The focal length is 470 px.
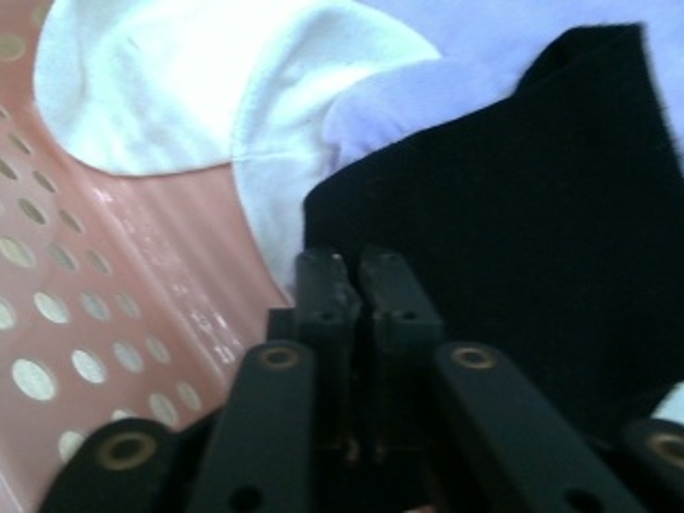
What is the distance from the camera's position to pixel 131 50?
0.147 metres

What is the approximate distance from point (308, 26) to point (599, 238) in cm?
9.0

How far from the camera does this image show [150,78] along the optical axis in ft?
0.483

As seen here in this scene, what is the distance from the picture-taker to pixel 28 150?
0.444 feet

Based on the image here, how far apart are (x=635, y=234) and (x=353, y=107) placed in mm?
78

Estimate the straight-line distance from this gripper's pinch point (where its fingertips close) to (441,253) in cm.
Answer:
2.6

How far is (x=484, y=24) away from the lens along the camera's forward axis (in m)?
0.141

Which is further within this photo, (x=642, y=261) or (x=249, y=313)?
(x=249, y=313)

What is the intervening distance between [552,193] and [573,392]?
0.047 m

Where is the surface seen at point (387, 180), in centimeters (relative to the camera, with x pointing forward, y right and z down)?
(11.7, 1.1, -1.9)

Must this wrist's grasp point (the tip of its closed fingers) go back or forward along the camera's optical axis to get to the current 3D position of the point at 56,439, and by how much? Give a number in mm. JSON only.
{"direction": "back", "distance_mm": 41}

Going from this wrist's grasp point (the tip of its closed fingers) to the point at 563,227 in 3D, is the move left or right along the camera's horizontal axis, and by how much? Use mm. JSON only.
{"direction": "right", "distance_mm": 53}

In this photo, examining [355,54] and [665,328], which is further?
[355,54]

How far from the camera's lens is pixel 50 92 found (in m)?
0.137

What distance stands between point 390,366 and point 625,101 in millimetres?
92

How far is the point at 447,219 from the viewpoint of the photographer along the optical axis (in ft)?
0.381

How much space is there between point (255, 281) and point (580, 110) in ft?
0.328

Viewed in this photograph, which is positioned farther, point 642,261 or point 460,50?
point 460,50

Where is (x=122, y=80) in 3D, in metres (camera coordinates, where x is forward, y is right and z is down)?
(0.147, -0.072, -0.058)

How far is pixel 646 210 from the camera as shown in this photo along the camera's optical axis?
0.116m

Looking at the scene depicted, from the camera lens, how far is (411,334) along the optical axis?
7.7 centimetres

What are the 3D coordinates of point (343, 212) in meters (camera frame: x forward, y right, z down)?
(0.114, 0.000, -0.011)

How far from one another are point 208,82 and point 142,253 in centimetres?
6.0

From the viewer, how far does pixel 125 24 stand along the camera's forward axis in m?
0.147

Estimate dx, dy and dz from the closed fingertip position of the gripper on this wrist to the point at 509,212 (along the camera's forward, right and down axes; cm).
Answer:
(0.4, 4.1, -1.7)
